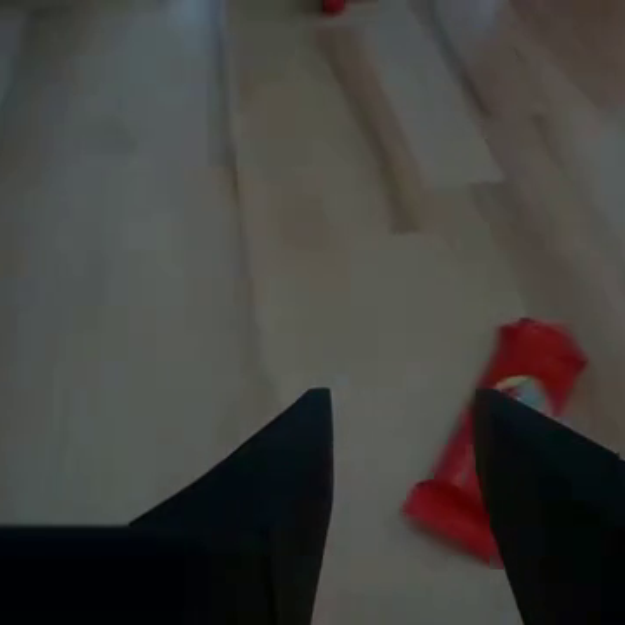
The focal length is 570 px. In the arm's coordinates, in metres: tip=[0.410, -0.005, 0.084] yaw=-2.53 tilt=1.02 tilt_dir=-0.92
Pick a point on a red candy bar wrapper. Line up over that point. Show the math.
Red candy bar wrapper: at (537, 363)
Spot straight below the gripper: (406, 549)
Offset right in the image: about 0.051 m
Offset up in the image: about 0.063 m
Image right, in the arm's axes = (cos(yaw), sin(yaw)) = (cos(-2.53), sin(-2.53)) = (-0.819, -0.574)
Image up, in the arm's axes = (-sin(yaw), cos(yaw)) = (0.574, -0.819)
Move = offset right * image right + offset up * image up = 0.051 * (-0.819, -0.574) + 0.063 * (0.574, -0.819) = (-0.006, -0.081) m
New position = tip + move = (0.410, -0.005) + (-0.006, -0.081) = (0.404, -0.086) m
Distance to move = sqrt((-0.006)^2 + (-0.081)^2) = 0.081 m
Lined up already (within 0.02 m)? 0.081 >= 0.02, so no
